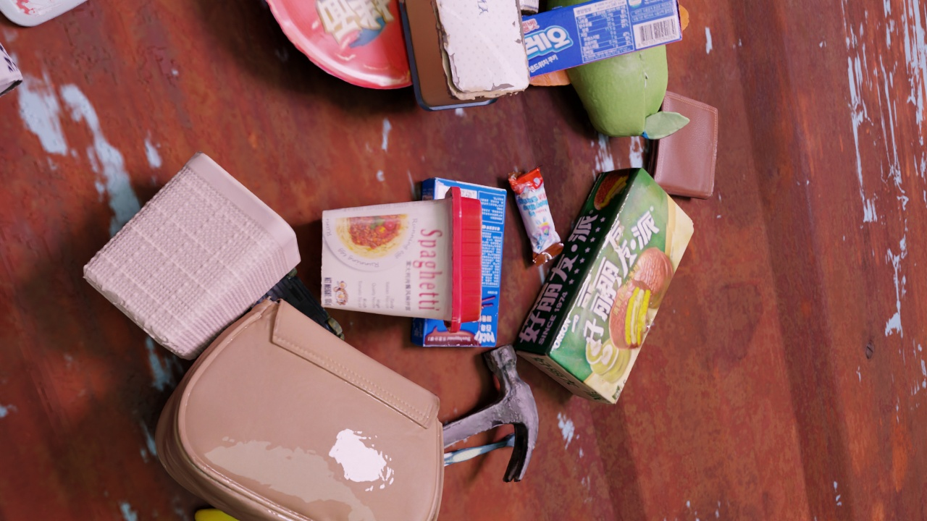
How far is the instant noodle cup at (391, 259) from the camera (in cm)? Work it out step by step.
Edges: (321, 259), (481, 259)
Physical size ~ 13.2 cm
Size in pixels = 481 - 321 = 160 px
Focal length ~ 660 px
Distance = focal length * physical size / size in pixels = 660 * 13.2 / 160 = 54.5 cm
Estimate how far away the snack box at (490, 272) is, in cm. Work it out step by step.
Edges: (465, 182), (453, 347)
Physical size ~ 16.0 cm
Size in pixels = sqrt((465 - 453)**2 + (347 - 182)**2) = 165 px
Distance = focal length * physical size / size in pixels = 660 * 16.0 / 165 = 64.0 cm
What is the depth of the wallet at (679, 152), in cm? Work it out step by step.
Edges: (690, 98), (679, 196)
Physical size ~ 12.2 cm
Size in pixels = sqrt((690 - 679)**2 + (196 - 98)**2) = 99 px
Distance = focal length * physical size / size in pixels = 660 * 12.2 / 99 = 81.3 cm
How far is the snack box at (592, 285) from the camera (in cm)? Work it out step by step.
Edges: (659, 184), (559, 384)
Physical size ~ 24.6 cm
Size in pixels = sqrt((659 - 559)**2 + (384 - 184)**2) = 224 px
Distance = focal length * physical size / size in pixels = 660 * 24.6 / 224 = 72.5 cm
